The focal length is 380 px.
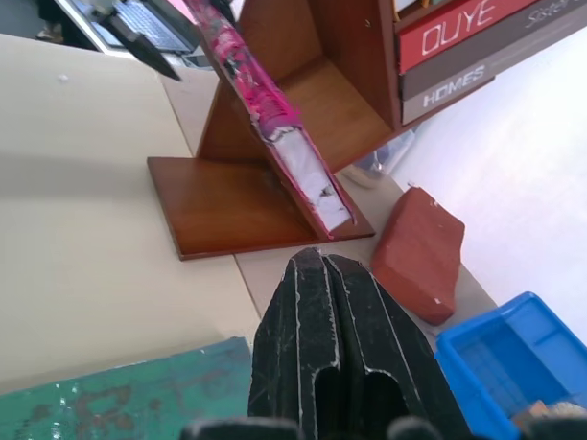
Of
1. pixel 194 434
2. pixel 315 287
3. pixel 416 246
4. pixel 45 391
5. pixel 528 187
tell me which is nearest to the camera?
pixel 194 434

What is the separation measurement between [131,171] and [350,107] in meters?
0.263

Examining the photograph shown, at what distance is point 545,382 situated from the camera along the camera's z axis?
47.6 centimetres

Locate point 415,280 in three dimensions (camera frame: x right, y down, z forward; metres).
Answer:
(0.154, 0.076, 0.479)

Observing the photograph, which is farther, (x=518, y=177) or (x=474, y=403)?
(x=518, y=177)

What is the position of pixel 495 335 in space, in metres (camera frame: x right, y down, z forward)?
(0.275, 0.158, 0.514)

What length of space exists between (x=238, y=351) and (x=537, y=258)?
0.653 metres

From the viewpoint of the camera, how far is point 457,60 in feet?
1.096

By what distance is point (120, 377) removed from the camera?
0.888ft

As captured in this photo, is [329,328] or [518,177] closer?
[329,328]

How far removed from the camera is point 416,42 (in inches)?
11.59

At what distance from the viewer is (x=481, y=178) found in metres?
0.796

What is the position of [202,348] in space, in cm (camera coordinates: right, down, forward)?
(-7.5, 10.6, 31.3)

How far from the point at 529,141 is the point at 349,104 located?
0.497 metres

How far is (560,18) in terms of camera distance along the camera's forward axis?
34.9 cm

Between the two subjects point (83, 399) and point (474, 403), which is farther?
point (474, 403)

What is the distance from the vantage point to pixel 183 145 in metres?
0.518

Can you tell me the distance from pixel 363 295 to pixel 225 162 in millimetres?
463

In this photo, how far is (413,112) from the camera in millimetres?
372

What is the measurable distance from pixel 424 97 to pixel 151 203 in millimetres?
305

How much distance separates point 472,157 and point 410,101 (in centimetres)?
53.2

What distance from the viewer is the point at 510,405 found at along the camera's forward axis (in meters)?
0.449

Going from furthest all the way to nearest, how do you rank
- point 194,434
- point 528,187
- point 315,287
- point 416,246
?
1. point 528,187
2. point 416,246
3. point 315,287
4. point 194,434
